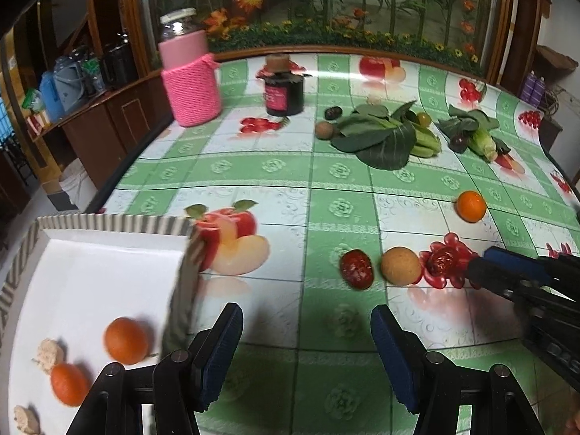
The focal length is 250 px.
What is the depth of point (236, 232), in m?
0.191
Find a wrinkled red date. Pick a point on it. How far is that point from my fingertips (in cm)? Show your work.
Where the fingertips would meet: pixel (305, 314), depth: about 13.1 cm
Wrinkled red date: pixel (356, 269), depth: about 15.5 cm
Ahead = object depth - fingertip depth = 15.5 - 13.1 = 2.4 cm
Right of the fingertips: about 3.2 cm
Down from the fingertips: about -2.3 cm
Distance = sqrt(ahead^2 + right^2 + down^2) = sqrt(2.4^2 + 3.2^2 + (-2.3)^2) = 4.6 cm
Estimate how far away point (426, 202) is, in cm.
21.3
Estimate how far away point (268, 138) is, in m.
0.275
